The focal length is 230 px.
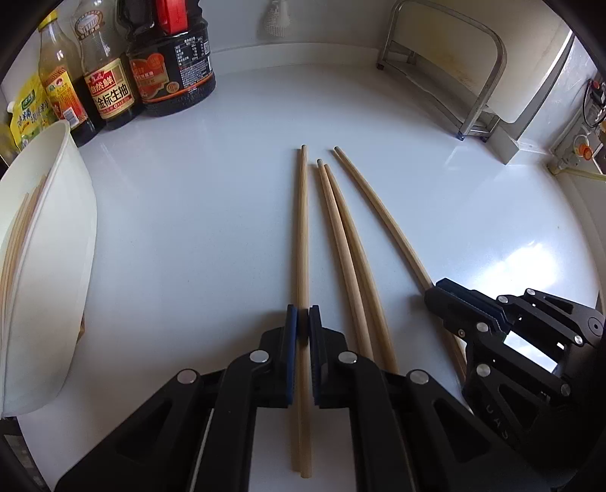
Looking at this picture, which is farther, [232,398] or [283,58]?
[283,58]

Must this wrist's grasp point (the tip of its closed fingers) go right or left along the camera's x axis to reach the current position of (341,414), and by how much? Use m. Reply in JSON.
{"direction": "right", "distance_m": 0.022}

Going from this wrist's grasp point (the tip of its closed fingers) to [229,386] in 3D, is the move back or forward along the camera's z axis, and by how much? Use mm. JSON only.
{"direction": "back", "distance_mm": 69}

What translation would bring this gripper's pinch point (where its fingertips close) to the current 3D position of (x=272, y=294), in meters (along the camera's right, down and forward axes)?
(-0.018, -0.011, 0.003)

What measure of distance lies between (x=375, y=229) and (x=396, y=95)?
0.24 m

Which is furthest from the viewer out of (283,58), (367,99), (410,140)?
(283,58)

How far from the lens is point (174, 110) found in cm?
20.2

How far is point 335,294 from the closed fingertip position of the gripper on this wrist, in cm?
2.3

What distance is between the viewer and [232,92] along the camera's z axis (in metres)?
0.23

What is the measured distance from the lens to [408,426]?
0.181ft

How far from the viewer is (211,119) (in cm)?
20.0

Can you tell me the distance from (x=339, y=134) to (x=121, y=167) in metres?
0.22

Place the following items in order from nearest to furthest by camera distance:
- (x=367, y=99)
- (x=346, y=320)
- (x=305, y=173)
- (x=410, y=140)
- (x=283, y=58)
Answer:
(x=346, y=320) → (x=305, y=173) → (x=410, y=140) → (x=367, y=99) → (x=283, y=58)

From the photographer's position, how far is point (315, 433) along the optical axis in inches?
3.97

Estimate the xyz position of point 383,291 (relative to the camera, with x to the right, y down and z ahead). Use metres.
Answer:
(0.050, 0.024, 0.138)

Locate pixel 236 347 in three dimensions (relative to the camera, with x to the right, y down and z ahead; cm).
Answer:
(-3.7, 5.3, 11.9)

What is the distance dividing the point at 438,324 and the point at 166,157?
0.26m

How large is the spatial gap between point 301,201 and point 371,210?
52 mm

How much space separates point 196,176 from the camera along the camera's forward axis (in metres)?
0.17

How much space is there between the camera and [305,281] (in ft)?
0.45

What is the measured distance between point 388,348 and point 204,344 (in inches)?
4.15

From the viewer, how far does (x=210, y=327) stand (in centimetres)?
12.2

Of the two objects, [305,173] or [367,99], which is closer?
[305,173]

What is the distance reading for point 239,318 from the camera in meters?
0.13

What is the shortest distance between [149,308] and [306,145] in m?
0.18

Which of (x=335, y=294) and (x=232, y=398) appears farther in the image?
(x=335, y=294)

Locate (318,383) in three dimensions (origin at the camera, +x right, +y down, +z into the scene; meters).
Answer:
(0.005, 0.045, 0.070)
